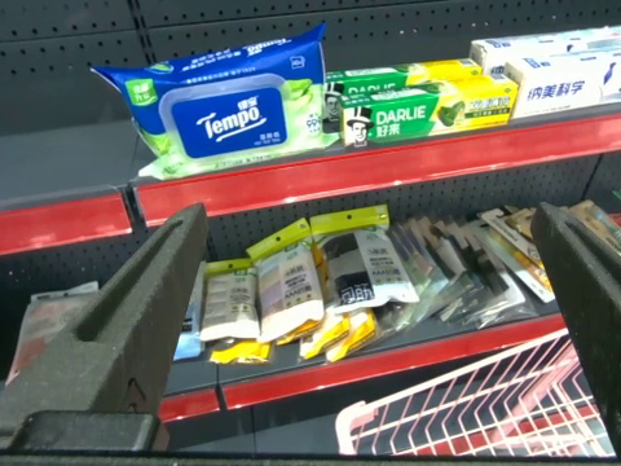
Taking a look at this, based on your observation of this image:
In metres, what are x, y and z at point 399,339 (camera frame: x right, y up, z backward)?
(0.153, -0.184, -0.734)

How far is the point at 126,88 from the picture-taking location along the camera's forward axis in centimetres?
34.8

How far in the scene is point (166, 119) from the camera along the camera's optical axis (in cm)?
36.6

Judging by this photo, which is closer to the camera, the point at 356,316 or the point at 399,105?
the point at 399,105

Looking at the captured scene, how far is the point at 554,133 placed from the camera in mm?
450

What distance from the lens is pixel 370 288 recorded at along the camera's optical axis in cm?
70.5

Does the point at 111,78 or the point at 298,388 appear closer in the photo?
the point at 111,78

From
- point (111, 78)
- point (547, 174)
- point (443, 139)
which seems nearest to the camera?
point (111, 78)

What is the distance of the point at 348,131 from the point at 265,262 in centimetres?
44.7

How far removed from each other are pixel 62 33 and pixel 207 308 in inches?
18.01

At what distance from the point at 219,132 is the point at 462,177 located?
59.2cm

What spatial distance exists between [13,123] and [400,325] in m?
0.613

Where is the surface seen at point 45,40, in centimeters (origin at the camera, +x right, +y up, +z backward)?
(-34.7, 25.3, -58.3)

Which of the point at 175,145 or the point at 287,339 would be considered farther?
the point at 287,339

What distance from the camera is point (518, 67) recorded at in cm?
43.3

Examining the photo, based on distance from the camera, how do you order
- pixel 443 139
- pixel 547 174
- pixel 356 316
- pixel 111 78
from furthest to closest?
pixel 547 174 > pixel 356 316 > pixel 443 139 > pixel 111 78

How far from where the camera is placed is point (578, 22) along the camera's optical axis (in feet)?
2.253

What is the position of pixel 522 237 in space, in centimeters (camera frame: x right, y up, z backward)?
(42.0, -0.9, -82.8)

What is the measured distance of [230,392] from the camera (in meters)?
0.714

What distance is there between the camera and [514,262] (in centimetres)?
83.4

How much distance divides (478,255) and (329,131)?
52.8 cm

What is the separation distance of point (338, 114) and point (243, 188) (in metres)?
0.114

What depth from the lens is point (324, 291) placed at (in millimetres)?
765
